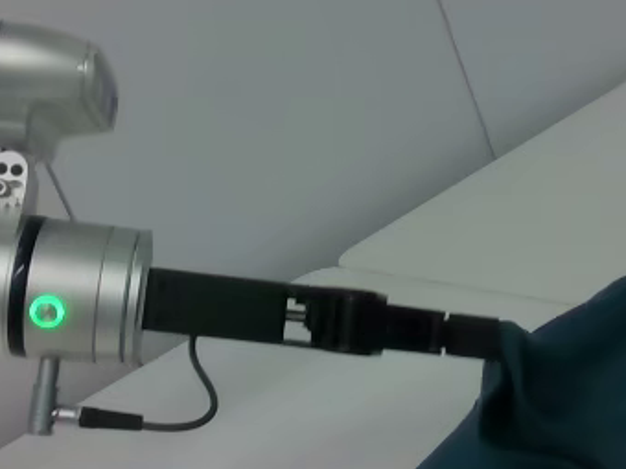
Input: Can you tell how far the spot at pixel <614, 85> is from the camera? (Unit: millimeters) No need to be exact.
Output: 1130 mm
Input: Less than 500 mm from the camera: is that where the spot at pixel <474, 2> is? True or false?
Output: false
Input: Give me the range from the camera to the spot at pixel <336, 22>. (Unit: millimeters) No need to be exact.
Output: 972 mm
Input: Measure the spot at pixel <336, 22> to the spot at pixel <510, 168>, straight line. (Unit: millimeters) No need to be exact.
Output: 201 mm
Input: Looking at this photo, what's the depth of the spot at pixel <510, 168>? (Unit: millimeters) No need to be exact.
Output: 985 mm
Input: please estimate depth for the spot at pixel <569, 166>
(Unit: millimeters) No need to be exact.
Output: 926 mm
